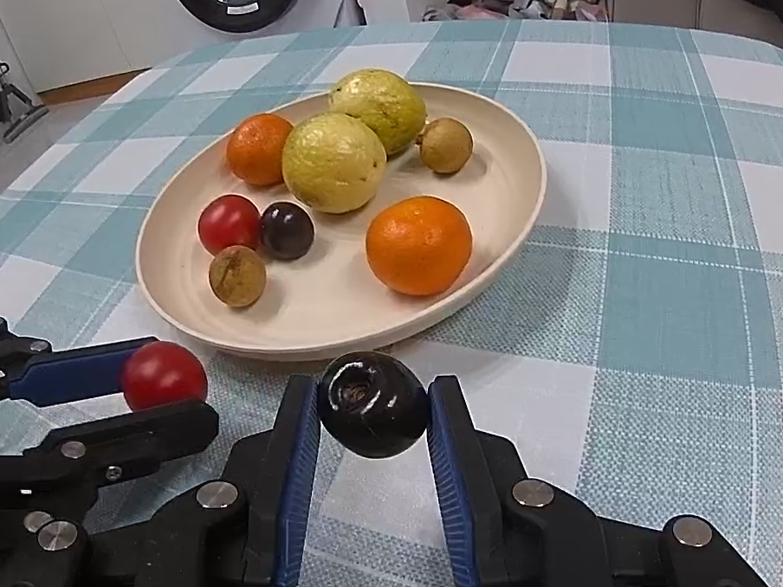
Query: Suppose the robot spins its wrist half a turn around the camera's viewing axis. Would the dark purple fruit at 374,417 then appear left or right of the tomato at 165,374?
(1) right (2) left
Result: 2
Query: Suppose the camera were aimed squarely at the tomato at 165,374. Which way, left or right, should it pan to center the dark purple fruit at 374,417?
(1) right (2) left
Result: 1
